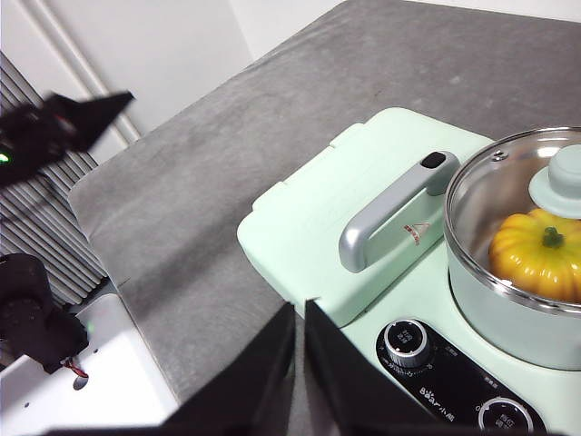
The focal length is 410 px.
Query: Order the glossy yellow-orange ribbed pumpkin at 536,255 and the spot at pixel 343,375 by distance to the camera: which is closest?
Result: the spot at pixel 343,375
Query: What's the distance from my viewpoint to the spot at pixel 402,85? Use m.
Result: 0.671m
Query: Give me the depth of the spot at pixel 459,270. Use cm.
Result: 29.4cm
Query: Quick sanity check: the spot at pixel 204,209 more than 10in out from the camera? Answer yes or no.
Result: yes
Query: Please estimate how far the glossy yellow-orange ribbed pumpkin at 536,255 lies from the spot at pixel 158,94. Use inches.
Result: 60.9in
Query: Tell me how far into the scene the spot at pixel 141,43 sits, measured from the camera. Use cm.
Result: 145.2cm
